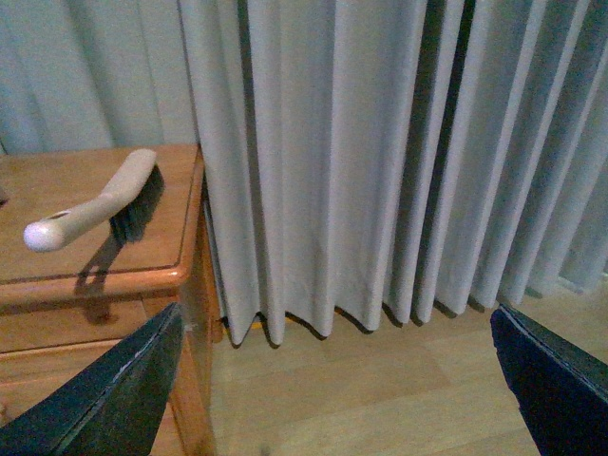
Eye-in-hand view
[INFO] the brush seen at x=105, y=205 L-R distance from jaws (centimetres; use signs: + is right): -21.0
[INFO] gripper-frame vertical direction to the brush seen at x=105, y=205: down
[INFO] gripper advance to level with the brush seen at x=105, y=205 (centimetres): 26.8
